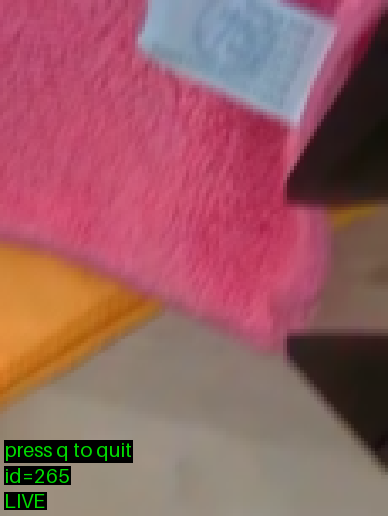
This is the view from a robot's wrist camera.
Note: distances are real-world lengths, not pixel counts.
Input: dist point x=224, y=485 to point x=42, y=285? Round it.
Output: 8 cm.
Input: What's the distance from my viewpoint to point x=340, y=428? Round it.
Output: 17 cm.
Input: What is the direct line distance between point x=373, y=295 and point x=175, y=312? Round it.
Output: 5 cm.
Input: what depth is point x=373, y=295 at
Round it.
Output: 18 cm.
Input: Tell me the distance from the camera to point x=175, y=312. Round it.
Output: 19 cm.
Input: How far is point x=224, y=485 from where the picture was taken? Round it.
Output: 18 cm.
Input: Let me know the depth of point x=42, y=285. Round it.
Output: 20 cm.
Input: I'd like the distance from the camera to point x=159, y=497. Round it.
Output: 18 cm.
